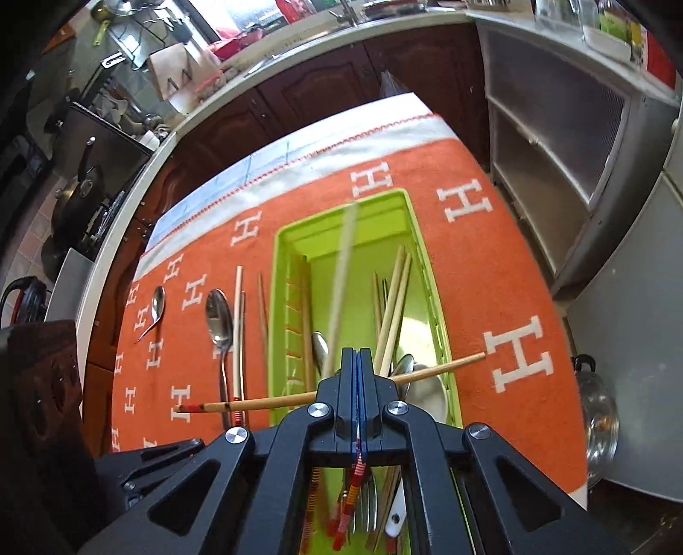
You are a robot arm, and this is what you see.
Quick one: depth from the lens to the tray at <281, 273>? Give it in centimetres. 21.1 centimetres or so.
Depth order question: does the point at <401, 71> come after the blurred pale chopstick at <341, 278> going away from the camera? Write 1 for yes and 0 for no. 1
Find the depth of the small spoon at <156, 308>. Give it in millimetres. I'd estimate 335 millimetres.
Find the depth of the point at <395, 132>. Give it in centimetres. 30.9 centimetres or so.
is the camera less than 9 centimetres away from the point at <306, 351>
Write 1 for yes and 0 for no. 0
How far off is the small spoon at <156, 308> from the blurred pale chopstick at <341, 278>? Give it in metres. Looks like 0.327 metres.
